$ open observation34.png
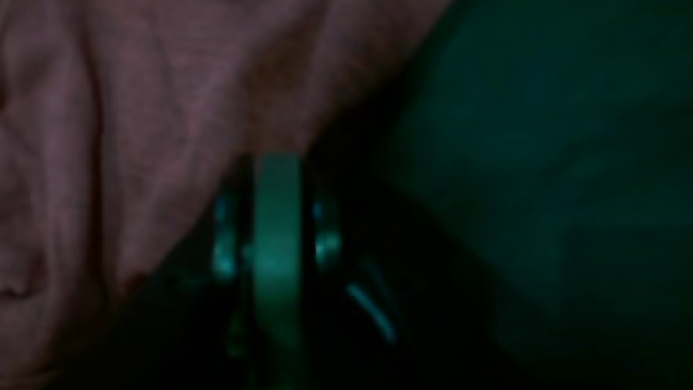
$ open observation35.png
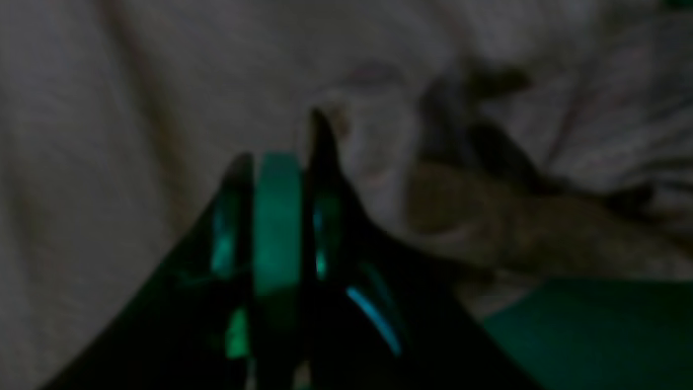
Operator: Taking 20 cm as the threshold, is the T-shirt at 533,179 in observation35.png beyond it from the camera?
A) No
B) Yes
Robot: A
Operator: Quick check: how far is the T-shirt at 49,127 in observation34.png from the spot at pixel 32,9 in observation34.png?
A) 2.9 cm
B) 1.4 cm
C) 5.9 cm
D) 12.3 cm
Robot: A
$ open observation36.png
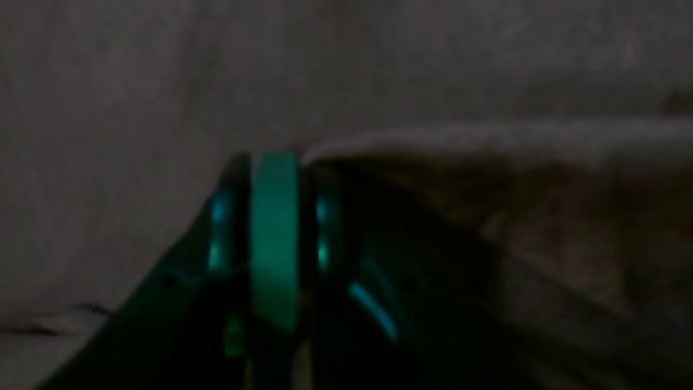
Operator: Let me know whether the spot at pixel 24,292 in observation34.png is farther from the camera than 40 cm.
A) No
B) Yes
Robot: A
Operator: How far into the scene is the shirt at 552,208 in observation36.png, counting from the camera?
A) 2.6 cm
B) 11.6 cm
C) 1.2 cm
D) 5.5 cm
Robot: B
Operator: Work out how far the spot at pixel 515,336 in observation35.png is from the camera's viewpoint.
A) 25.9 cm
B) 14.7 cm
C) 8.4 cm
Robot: B
